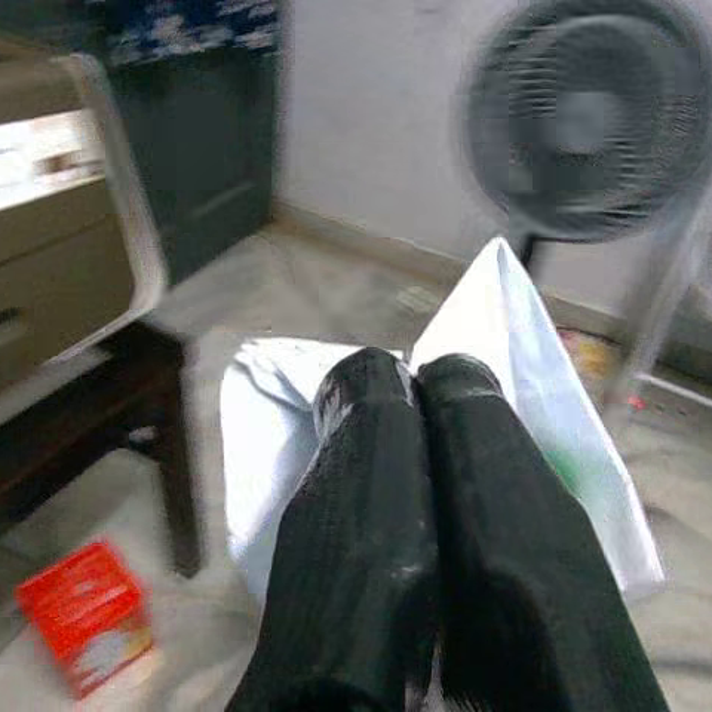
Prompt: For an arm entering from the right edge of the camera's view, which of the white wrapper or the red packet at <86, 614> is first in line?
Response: the white wrapper

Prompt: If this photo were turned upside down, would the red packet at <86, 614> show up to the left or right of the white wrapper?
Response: right

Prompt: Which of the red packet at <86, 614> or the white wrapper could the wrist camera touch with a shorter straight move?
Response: the white wrapper

